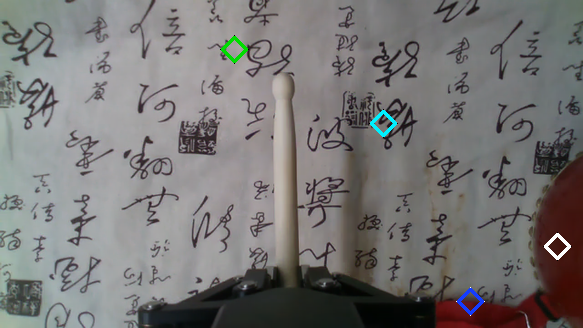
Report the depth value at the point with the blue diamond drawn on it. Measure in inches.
~13.8 inches
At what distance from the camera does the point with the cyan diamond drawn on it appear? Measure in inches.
~13.9 inches
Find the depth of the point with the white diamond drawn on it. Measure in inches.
~12.0 inches
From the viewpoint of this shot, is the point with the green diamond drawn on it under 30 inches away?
yes
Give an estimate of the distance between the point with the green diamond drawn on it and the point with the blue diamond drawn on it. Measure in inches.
~11.5 inches
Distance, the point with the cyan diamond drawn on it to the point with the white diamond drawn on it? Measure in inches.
~6.2 inches
